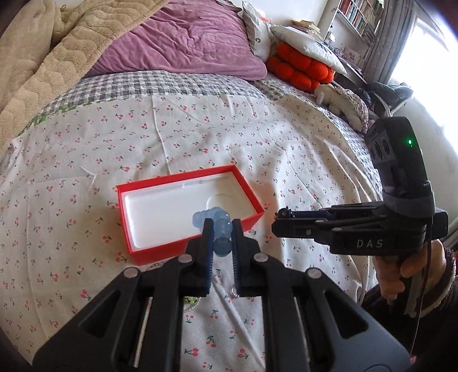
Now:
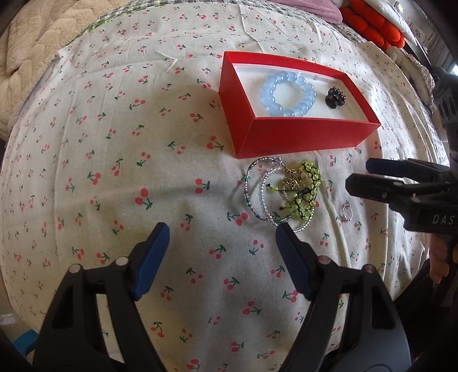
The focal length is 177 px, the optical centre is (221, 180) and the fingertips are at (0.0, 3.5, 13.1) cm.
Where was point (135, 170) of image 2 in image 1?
[77, 276]
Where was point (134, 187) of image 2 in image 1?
[79, 288]
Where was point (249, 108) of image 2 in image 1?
[128, 243]
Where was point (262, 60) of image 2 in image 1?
[149, 183]
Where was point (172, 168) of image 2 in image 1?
[97, 277]
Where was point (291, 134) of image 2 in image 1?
[171, 249]
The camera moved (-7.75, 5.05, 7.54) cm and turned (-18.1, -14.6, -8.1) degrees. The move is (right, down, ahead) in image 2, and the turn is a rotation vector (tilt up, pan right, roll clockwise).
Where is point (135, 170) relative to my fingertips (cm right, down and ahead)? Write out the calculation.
Same point in image 1: (77, 276)
Lens distortion: too large to triangulate
Estimated depth ≈ 13.3 cm
Right of the camera ≈ -7.1 cm
Down from the camera ≈ -0.8 cm
From the fingertips = (right, down, depth) − fingertips = (-7.1, -0.8, 13.3) − (0.0, 3.5, 13.1) = (-7.1, -4.3, 0.2) cm
Would closing now pinch that exact spot? no
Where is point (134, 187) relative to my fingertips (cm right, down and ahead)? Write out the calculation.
Same point in image 1: (79, 288)
Lens distortion: too large to triangulate
Estimated depth ≈ 12.8 cm
Right of the camera ≈ -6.9 cm
Down from the camera ≈ 0.6 cm
From the fingertips = (right, down, depth) − fingertips = (-6.9, 0.6, 12.8) − (0.0, 3.5, 13.1) = (-6.9, -2.9, -0.3) cm
Would closing now pinch that exact spot? no
